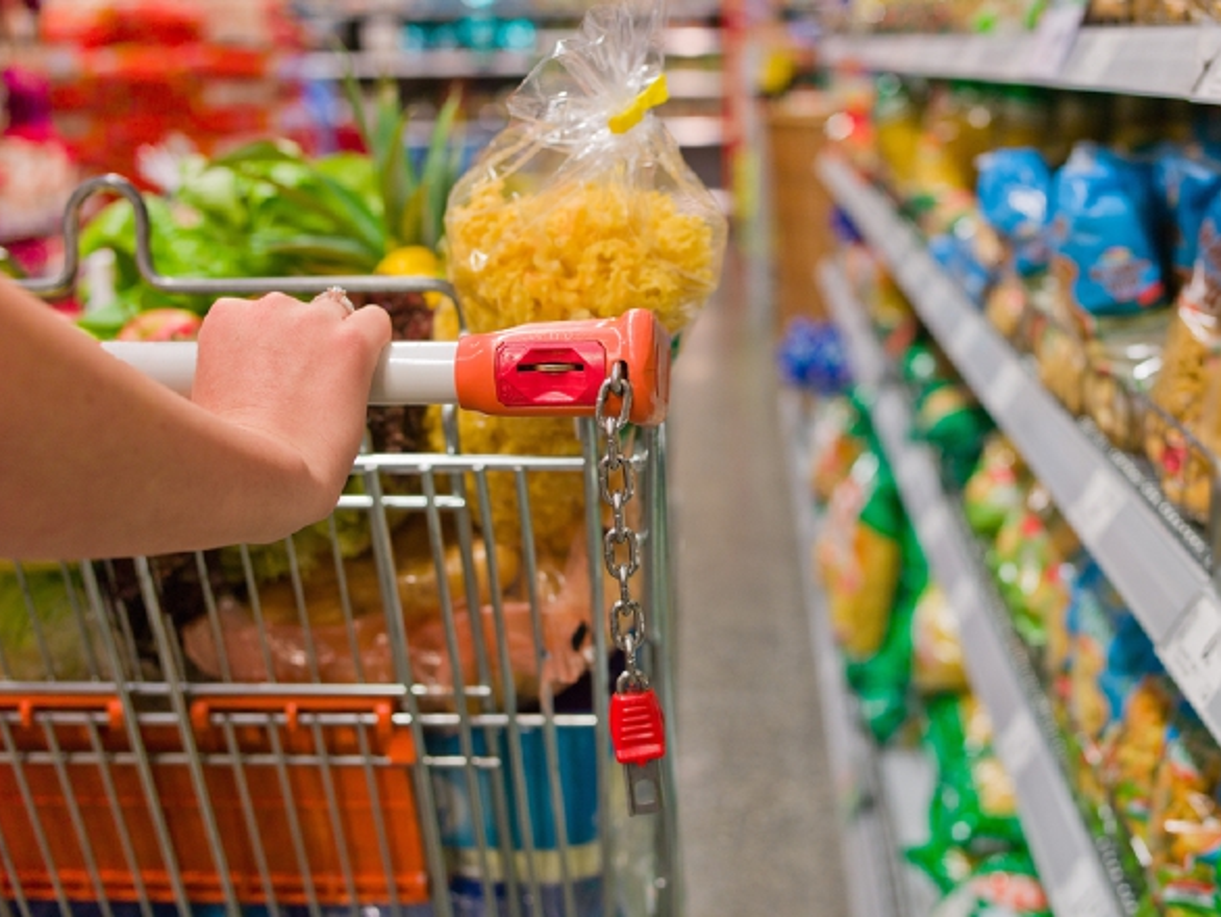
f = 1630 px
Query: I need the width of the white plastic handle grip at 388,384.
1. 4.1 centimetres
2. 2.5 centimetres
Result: 2
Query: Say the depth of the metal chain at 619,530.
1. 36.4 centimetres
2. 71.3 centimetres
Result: 2
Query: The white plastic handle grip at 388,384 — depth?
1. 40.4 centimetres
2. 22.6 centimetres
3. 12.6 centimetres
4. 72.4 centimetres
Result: 4
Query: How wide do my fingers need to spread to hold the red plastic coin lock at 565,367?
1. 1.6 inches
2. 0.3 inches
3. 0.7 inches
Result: 1
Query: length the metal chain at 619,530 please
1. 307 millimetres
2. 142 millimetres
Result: 2
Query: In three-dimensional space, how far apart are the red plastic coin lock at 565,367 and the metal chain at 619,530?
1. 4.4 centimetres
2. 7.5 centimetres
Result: 2
